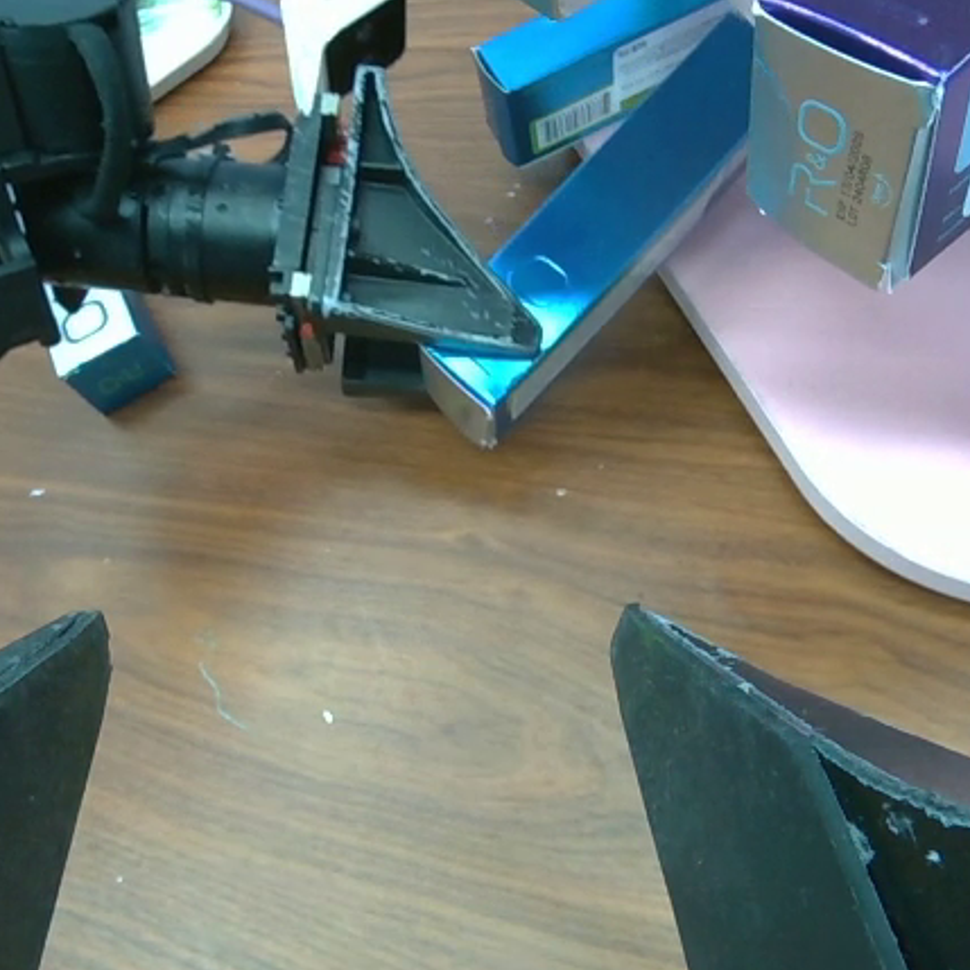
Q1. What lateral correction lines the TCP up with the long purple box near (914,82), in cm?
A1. The TCP must translate sideways to align with the long purple box near (914,82), by 9 centimeters right.

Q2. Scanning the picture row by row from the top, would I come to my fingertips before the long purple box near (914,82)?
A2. No.

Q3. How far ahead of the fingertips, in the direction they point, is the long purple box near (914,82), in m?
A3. The approach-axis offset between the TCP and the long purple box near (914,82) is 0.07 meters.

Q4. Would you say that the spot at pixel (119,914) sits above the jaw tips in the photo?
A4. No.

